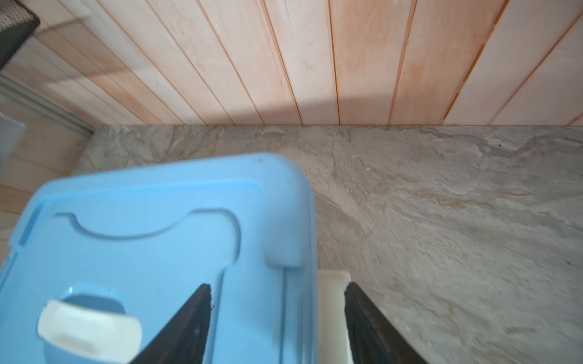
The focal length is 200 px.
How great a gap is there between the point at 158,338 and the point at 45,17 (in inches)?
18.68

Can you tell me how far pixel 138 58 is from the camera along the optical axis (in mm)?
328

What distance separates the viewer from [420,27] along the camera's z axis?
191 mm

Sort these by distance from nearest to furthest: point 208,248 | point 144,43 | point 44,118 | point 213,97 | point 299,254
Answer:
1. point 299,254
2. point 208,248
3. point 144,43
4. point 213,97
5. point 44,118

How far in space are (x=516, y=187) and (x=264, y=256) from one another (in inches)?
11.98

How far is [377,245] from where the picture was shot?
258 mm

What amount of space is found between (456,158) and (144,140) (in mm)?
621

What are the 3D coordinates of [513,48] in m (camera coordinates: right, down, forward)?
(0.218, -0.112, 0.187)

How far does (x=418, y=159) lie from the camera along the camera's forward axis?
0.911ft

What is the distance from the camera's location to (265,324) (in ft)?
0.36

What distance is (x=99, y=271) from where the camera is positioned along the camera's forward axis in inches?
6.34

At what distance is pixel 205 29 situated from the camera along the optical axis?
0.25m

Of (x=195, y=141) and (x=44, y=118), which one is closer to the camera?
(x=195, y=141)

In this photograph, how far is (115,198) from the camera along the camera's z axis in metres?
0.19

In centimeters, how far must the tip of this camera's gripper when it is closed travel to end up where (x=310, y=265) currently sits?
2.8

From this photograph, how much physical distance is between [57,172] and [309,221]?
0.84m

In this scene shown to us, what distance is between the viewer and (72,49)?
1.150 ft

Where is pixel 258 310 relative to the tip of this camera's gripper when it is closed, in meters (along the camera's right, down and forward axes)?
(-0.009, 0.017, 0.018)

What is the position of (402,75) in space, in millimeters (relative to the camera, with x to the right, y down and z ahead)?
(147, -113, 238)

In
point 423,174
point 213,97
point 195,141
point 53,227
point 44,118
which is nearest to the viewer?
point 53,227

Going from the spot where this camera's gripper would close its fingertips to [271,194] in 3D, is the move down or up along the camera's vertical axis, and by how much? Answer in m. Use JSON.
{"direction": "up", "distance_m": 0.041}

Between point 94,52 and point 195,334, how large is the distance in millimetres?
463

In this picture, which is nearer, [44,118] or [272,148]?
[272,148]

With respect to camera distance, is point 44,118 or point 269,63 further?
point 44,118

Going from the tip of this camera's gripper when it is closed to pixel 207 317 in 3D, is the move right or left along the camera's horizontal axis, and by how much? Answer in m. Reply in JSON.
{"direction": "left", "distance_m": 0.026}

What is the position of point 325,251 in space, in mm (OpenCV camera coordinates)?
(65, 93, 277)

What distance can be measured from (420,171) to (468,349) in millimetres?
181
